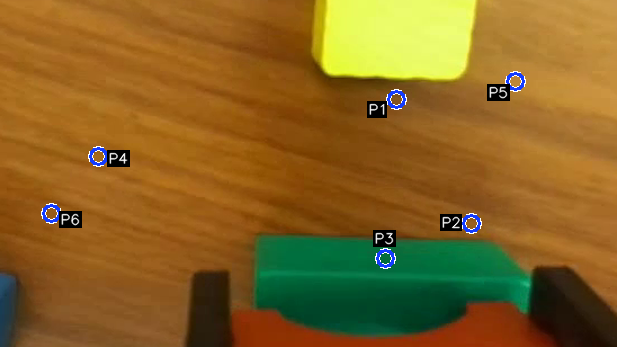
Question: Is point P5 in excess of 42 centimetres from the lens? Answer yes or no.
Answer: No

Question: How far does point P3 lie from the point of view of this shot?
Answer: 18.6 centimetres

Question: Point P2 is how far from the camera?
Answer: 20.9 centimetres

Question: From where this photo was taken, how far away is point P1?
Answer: 20.1 centimetres

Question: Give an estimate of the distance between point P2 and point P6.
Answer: 10.5 centimetres

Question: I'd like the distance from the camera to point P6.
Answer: 20.3 centimetres

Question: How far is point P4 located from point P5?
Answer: 10.2 centimetres

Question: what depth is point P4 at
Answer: 20.0 centimetres

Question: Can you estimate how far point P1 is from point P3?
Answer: 4.0 centimetres

